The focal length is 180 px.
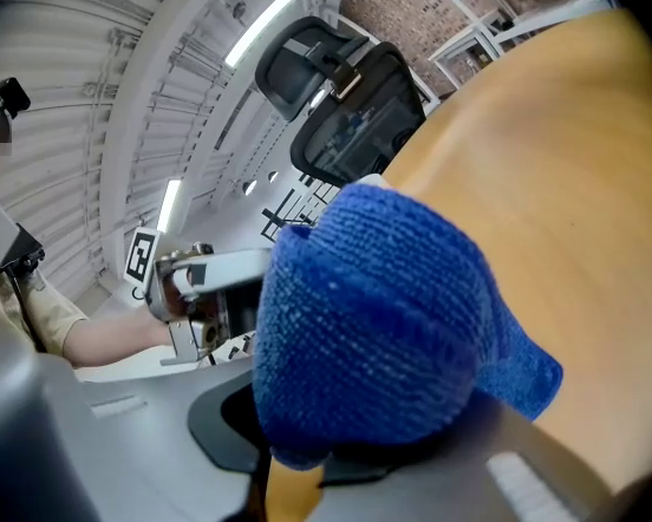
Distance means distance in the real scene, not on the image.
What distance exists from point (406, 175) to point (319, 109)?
317 mm

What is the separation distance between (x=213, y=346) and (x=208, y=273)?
0.298 ft

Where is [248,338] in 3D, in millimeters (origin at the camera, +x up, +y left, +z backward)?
(-1458, 1434, -2995)

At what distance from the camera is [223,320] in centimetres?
17.9

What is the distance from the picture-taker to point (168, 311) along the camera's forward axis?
119mm

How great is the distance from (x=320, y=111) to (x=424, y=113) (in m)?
0.404

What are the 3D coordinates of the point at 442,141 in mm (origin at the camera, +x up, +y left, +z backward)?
(197, -195, -238)

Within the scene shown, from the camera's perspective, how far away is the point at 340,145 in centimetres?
49.7

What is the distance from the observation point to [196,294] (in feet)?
0.451

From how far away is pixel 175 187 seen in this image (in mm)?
1920

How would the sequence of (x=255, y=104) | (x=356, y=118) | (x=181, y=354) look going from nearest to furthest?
(x=181, y=354), (x=356, y=118), (x=255, y=104)

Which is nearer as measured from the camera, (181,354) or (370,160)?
(181,354)

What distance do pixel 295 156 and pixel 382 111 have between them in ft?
1.044

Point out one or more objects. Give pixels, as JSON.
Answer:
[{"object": "cloth", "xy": [380, 323]}]

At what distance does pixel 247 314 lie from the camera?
18.6 cm

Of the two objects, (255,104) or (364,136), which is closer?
(364,136)

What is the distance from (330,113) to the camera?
40.5cm

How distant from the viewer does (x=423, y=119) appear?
20.38 inches
